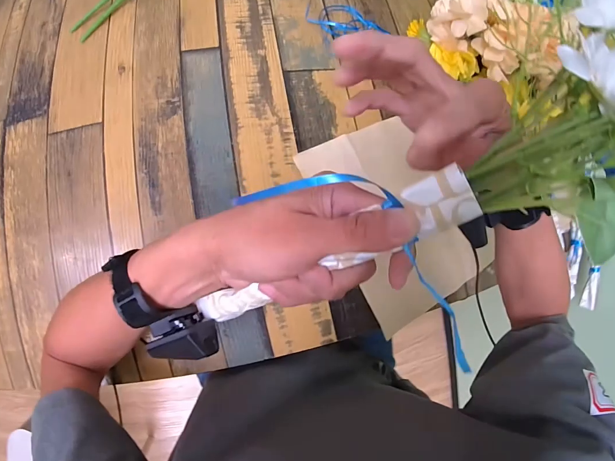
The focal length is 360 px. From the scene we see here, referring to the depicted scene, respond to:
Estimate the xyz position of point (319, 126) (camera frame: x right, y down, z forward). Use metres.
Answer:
(0.016, -0.137, 0.457)

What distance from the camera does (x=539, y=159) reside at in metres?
0.140

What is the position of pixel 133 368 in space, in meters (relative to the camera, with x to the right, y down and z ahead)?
(-0.209, 0.168, 0.368)

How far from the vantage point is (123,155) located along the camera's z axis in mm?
394

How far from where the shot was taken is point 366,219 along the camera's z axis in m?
0.182

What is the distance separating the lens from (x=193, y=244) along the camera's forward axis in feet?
0.708

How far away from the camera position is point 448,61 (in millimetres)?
430

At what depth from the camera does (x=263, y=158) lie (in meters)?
0.433

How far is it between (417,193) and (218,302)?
0.170 metres

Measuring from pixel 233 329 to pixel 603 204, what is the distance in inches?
14.91

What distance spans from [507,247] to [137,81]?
485 mm

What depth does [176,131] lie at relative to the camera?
0.412 meters

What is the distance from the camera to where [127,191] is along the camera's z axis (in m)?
0.390

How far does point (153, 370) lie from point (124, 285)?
0.188 meters

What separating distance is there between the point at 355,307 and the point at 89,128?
0.415m

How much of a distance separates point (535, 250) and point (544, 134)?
18.8 cm

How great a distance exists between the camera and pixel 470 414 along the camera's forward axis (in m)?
0.261

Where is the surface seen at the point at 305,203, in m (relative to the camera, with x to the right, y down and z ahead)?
(-0.001, -0.015, 0.198)
